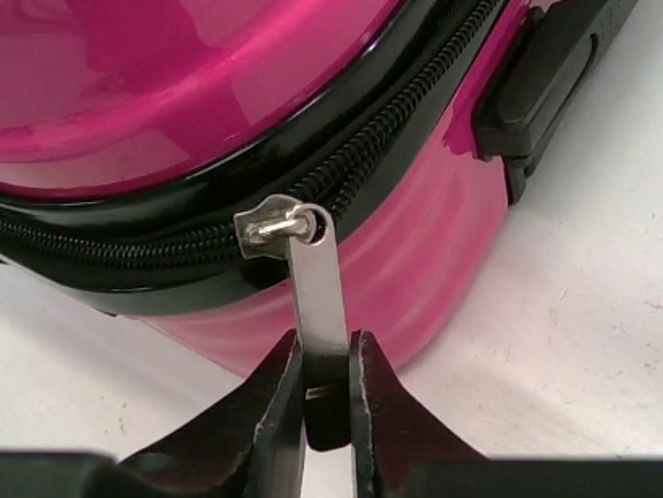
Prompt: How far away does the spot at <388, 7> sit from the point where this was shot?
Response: 131 mm.

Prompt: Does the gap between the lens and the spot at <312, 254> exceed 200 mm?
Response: Nope.

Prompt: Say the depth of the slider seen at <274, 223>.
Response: 124 mm.

